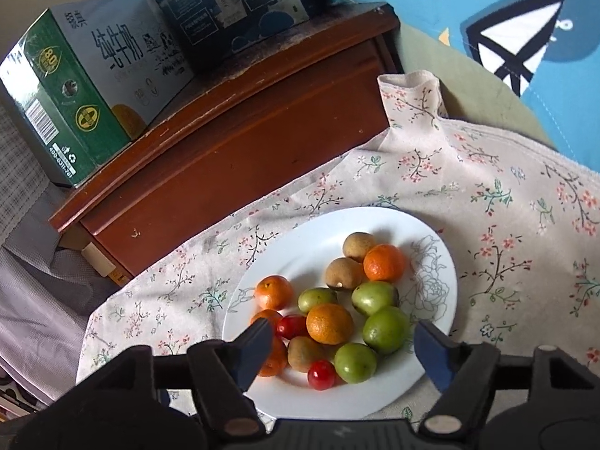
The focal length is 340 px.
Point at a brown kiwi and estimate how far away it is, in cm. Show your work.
Location: (345, 275)
Edges: (324, 274), (363, 273)
Span in pixels = √((363 - 324)² + (274 - 273)²) = 39 px
Physical span ≈ 3.1 cm
Distance from the camera = focal length × physical span / span in pixels = 340 × 3.1 / 39 = 27.0 cm
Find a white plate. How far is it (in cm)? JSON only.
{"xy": [301, 254], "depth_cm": 32.9}
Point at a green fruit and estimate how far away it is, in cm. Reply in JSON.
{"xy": [355, 362], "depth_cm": 20.6}
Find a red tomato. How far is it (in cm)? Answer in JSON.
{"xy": [322, 374], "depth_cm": 21.6}
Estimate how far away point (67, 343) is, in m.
0.50
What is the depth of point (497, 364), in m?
0.08
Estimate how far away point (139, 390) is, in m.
0.06
